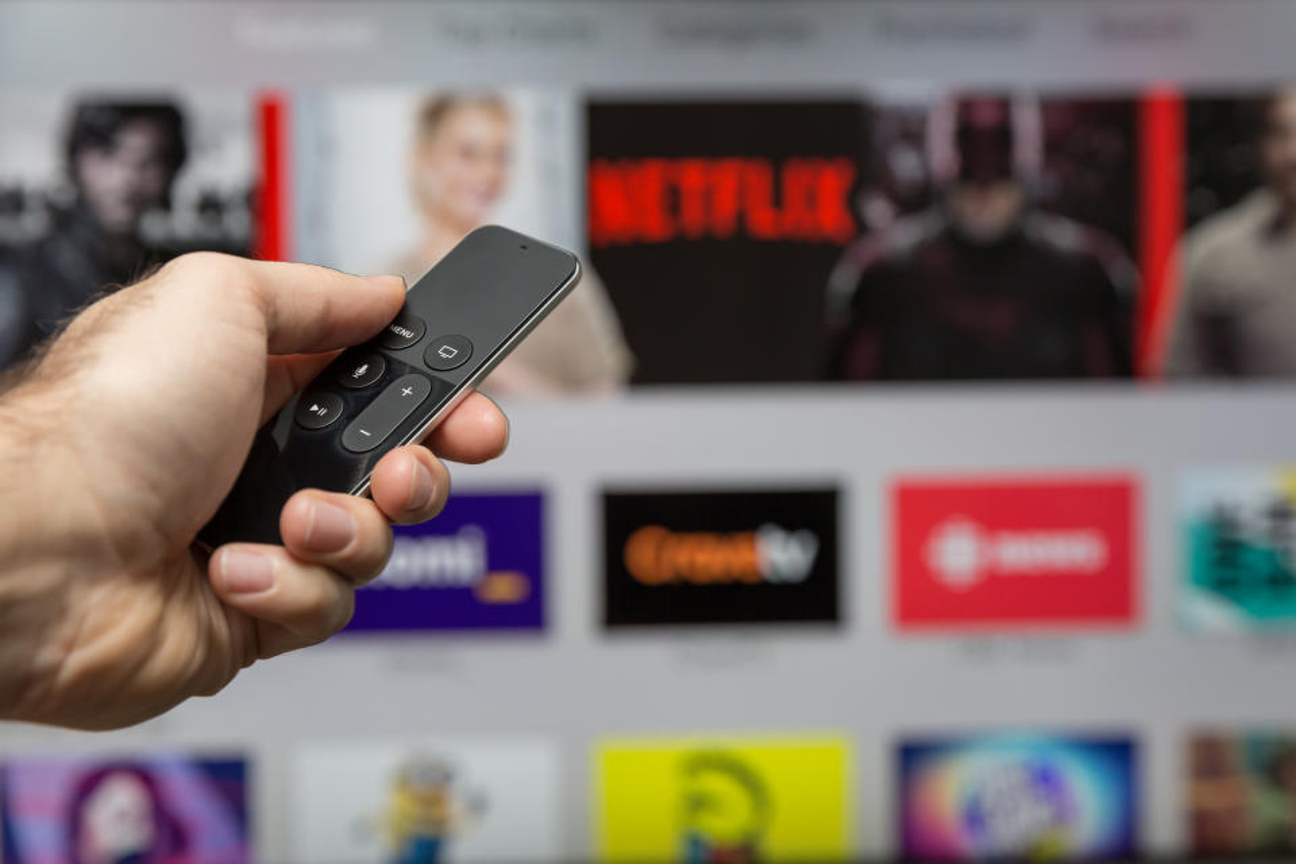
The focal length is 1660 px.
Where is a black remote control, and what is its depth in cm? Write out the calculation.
Location: (398, 377)
Opposite edges: (204, 544), (555, 247)
Apparent span = sqrt((555 - 204)**2 + (544 - 247)**2) = 460 px
True span ~ 10.5 cm
Depth = focal length * true span / apparent span = 1660 * 10.5 / 460 = 37.9 cm
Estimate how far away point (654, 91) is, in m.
0.536
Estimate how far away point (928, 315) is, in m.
0.541
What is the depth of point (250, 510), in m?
0.368
